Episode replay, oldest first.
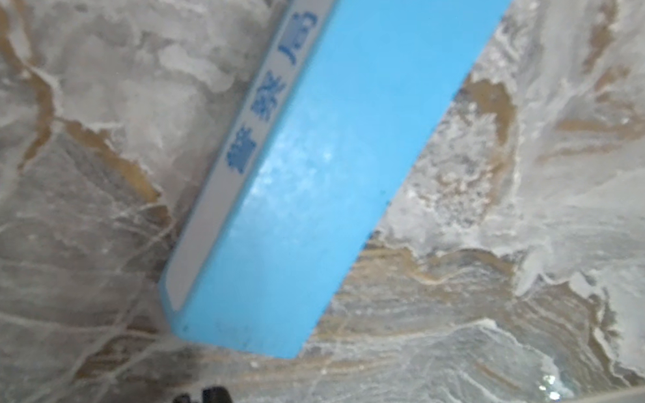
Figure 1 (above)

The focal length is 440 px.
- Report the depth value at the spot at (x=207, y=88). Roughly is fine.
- 71mm.
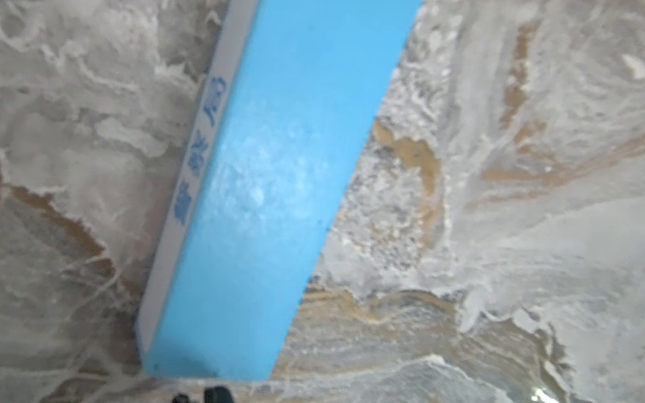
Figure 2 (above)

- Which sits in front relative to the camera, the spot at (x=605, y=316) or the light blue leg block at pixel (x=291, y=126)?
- The light blue leg block at pixel (x=291, y=126).
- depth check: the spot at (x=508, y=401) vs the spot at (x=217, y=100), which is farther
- The spot at (x=508, y=401).
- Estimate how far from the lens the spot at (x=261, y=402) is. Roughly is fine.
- 122mm.
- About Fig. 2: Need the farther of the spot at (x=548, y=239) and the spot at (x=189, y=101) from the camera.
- The spot at (x=548, y=239).
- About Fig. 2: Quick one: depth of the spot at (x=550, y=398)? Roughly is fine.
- 193mm.
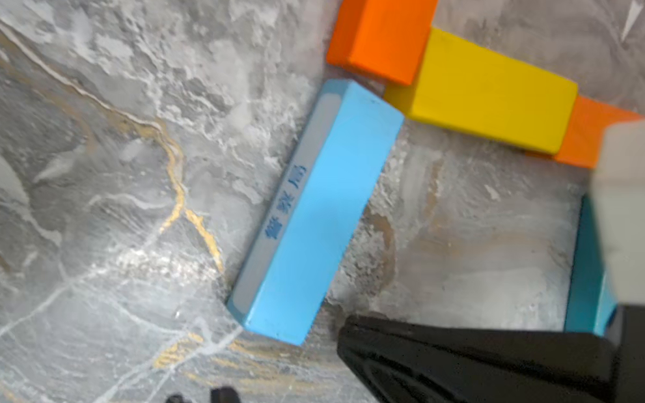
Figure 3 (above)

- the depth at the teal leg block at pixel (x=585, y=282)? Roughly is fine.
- 283mm.
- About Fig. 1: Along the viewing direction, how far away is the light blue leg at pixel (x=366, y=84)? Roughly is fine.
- 70mm.
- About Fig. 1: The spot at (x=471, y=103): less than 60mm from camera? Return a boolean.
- False
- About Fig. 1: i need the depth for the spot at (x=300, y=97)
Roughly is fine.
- 65mm.
